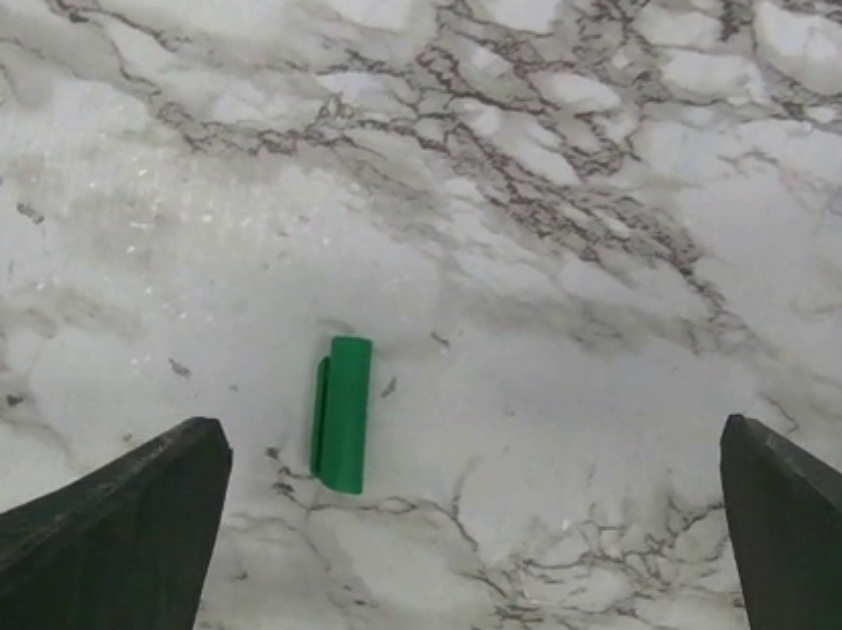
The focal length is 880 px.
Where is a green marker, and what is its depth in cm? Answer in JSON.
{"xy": [342, 376], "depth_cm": 23.5}
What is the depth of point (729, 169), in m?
0.27
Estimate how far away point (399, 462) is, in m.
0.25
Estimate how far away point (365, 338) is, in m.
0.24
